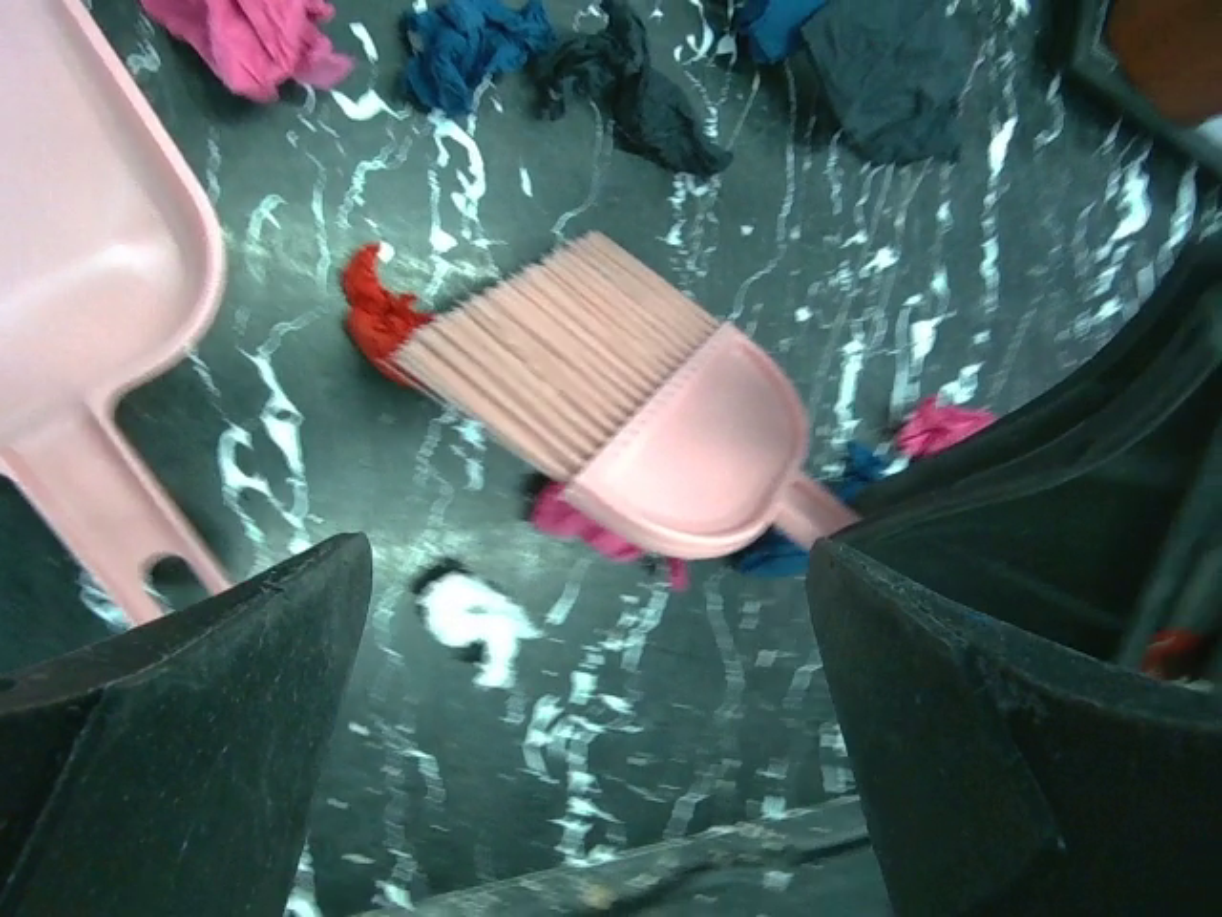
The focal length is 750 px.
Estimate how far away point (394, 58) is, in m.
0.251
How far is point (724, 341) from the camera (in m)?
0.259
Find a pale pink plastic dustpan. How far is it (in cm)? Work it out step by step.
Pixel: (111, 256)
Endpoints: (108, 45), (114, 599)
Apparent size = √((114 − 108)² + (599 − 45)²) = 554 px
Real size ≈ 15.1 cm
Distance = focal length × real size / apparent size = 750 × 15.1 / 554 = 20.4 cm
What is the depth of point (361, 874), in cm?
29.1
